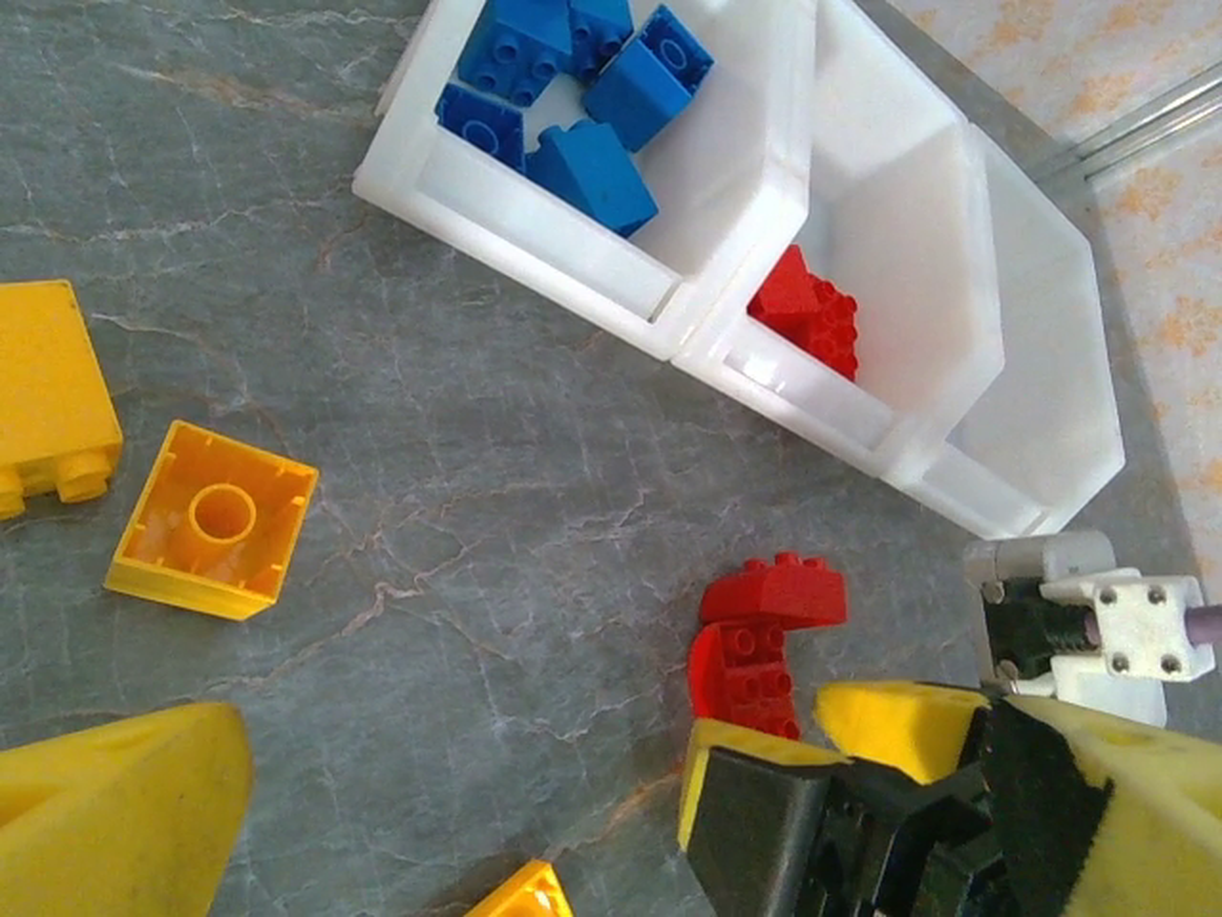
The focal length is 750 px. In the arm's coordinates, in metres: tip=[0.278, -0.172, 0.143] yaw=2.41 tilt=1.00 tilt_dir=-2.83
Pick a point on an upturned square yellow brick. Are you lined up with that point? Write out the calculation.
Upturned square yellow brick: at (212, 522)
Where the gripper would land if lowered straight down: (302, 742)
Gap right in the image ≈ -0.035 m
Gap up in the image ≈ 0.045 m
Image right, in the arm's axes = (cos(yaw), sin(yaw)) = (cos(2.41), sin(2.41)) = (-0.744, 0.668)
Image up, in the arm's axes = (-sin(yaw), cos(yaw)) = (-0.668, -0.744)
Move = gap right × image right + gap up × image up = -0.035 × (-0.744, 0.668) + 0.045 × (-0.668, -0.744) = (-0.004, -0.057) m
Goal = tip + move = (0.278, -0.172) + (-0.004, -0.057) = (0.274, -0.229) m
Length of the move = √((-0.004)² + (-0.057)²) = 0.057 m
Lined up (within 0.02 m)? 0.057 ≥ 0.02, so no
